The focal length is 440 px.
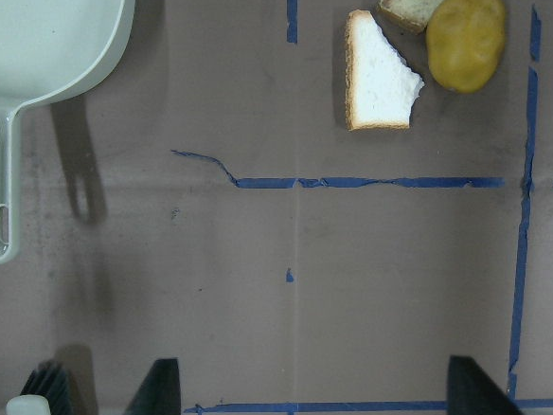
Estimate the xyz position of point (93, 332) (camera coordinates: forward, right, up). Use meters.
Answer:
(0.455, -0.189, -0.129)

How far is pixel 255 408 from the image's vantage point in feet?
1.535

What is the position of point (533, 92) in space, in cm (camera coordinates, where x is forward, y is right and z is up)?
(42.9, 25.2, 11.3)

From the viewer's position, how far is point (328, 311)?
0.455m

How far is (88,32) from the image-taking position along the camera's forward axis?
0.417 meters

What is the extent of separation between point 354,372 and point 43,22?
46.5cm

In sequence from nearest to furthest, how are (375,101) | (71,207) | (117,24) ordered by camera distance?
(117,24) → (375,101) → (71,207)

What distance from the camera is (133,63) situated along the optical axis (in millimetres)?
422

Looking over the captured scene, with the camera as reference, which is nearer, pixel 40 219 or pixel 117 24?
pixel 117 24

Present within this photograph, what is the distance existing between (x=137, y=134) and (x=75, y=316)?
0.199 metres

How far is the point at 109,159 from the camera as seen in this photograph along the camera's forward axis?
1.423 feet

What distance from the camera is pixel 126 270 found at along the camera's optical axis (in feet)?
1.468

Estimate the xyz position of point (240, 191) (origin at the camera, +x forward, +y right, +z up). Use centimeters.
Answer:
(43.9, -3.6, 1.6)

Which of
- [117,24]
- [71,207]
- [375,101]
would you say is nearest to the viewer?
[117,24]

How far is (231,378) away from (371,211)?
0.227m

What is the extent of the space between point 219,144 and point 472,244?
0.905ft

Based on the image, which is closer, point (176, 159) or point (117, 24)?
point (117, 24)

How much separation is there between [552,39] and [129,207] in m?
0.445

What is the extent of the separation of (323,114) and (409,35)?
4.32 inches

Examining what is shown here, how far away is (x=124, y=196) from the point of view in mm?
438

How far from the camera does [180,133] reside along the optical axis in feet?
1.415

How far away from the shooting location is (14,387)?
0.462 meters

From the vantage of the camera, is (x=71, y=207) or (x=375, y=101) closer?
(x=375, y=101)
